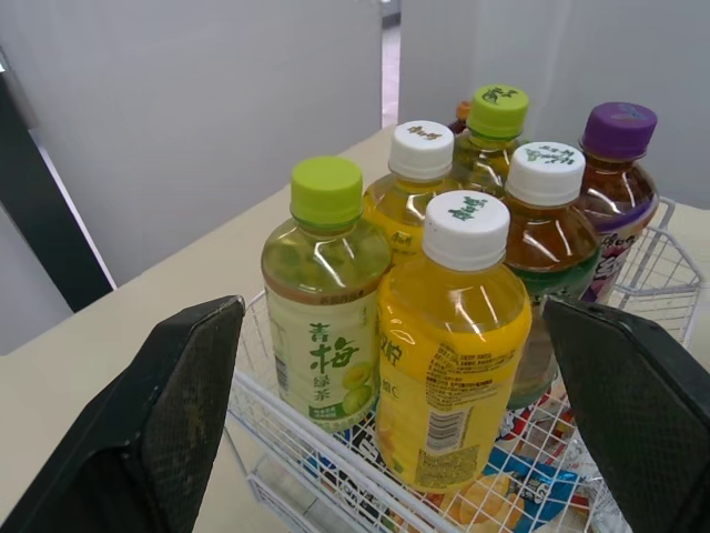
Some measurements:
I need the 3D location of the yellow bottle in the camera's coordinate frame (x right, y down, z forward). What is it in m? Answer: (0.037, 0.015, 0.167)
